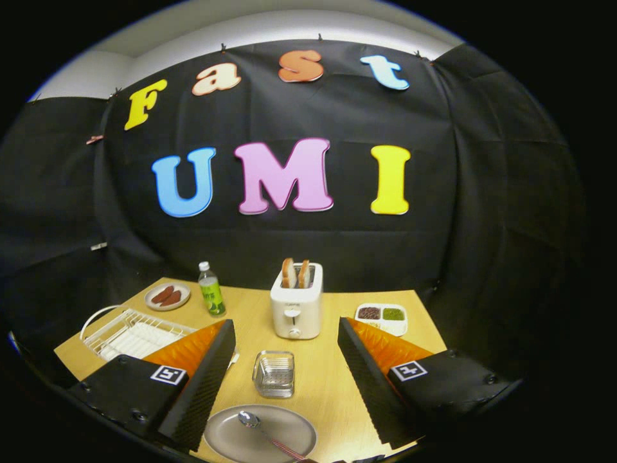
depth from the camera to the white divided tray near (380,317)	54.9 centimeters
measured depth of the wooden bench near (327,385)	33.4 centimeters
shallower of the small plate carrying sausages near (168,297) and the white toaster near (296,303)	The white toaster
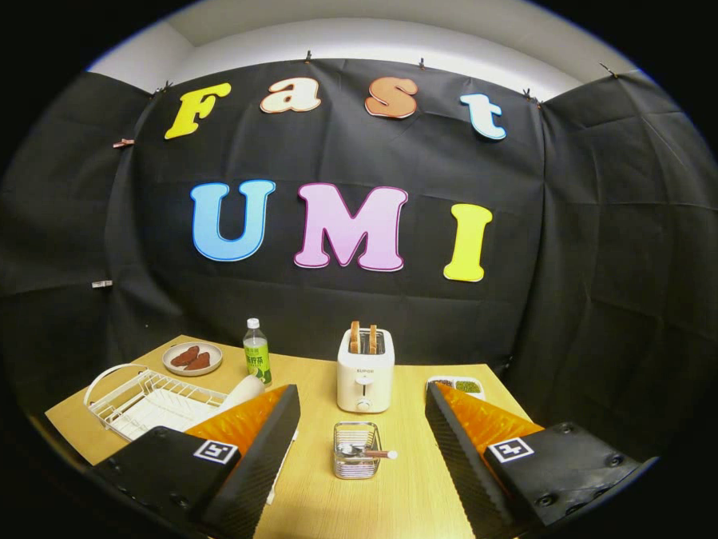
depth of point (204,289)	82.4 centimeters
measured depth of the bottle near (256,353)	56.6 centimeters
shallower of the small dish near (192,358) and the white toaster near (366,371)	The white toaster
